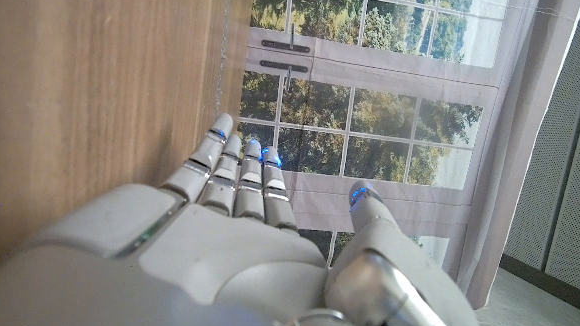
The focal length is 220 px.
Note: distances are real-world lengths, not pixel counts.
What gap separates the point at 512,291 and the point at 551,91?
86.4cm

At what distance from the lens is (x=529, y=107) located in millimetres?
637

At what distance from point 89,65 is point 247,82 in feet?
1.667

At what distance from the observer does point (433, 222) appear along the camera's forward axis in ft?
2.266

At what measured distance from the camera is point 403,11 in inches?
23.57

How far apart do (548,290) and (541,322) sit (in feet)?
1.369

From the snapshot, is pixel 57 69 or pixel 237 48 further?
pixel 237 48

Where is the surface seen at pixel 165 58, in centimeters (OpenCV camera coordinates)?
(-8.9, -6.9, 16.1)

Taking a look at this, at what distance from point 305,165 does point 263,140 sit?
13.1cm

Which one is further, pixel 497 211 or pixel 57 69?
pixel 497 211

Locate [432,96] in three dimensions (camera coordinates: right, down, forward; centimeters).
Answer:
(40.2, -17.3, 63.6)

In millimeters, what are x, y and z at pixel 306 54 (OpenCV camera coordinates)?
(43, -261, 588)

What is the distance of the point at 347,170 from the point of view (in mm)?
636

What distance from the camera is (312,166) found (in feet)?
2.041

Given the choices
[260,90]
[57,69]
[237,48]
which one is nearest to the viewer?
[57,69]

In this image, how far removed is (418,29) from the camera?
0.608 m

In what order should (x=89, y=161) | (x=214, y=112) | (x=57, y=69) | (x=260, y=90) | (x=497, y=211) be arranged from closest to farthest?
(x=57, y=69) → (x=89, y=161) → (x=214, y=112) → (x=260, y=90) → (x=497, y=211)

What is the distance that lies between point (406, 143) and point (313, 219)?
33.6 cm

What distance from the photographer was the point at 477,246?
0.700 meters

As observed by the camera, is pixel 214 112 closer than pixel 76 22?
No

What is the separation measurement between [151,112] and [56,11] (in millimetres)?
75

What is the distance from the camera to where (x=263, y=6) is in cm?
56.5

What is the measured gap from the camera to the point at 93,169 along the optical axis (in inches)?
4.17
